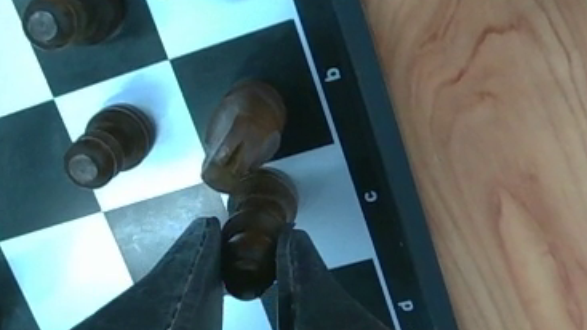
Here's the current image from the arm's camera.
For this image, determine the depth of the dark pawn at 112,146. (in inches) No need to be exact. Answer in JSON.
Answer: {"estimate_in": 6}
